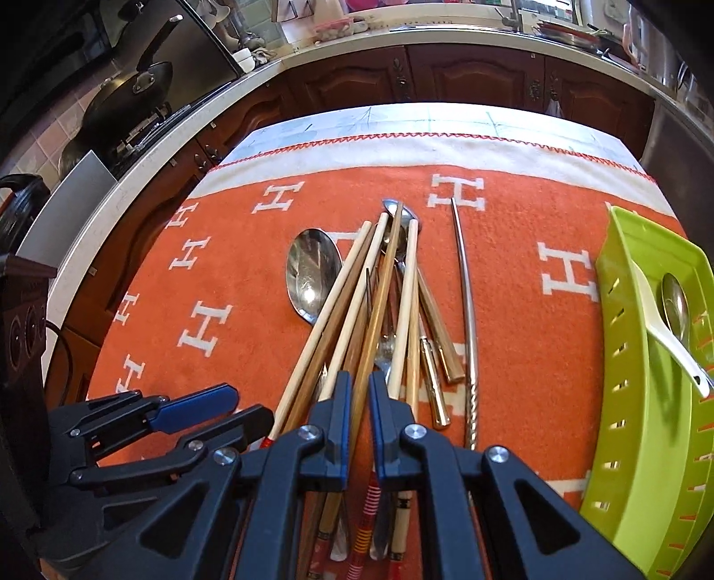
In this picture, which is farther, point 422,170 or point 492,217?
point 422,170

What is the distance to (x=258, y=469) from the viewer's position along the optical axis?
67 millimetres

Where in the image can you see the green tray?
[643, 402]

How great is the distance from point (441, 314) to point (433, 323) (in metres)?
0.012

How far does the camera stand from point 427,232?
7.32 inches

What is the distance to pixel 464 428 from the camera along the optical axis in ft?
0.395

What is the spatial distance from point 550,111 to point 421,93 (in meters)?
0.364

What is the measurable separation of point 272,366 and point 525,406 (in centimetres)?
15.0

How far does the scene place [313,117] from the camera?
0.377 m

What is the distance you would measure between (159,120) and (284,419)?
768 millimetres

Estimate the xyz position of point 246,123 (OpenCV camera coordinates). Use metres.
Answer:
(-0.265, -0.440, 0.504)

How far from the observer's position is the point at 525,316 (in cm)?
13.9

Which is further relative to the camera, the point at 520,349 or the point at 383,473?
the point at 520,349

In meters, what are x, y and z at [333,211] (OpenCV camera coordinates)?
(-0.021, -0.081, 0.221)

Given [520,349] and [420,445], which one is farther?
[520,349]

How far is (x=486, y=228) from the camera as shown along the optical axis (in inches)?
6.92

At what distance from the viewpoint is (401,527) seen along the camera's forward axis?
0.315 feet

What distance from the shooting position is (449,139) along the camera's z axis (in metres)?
0.243
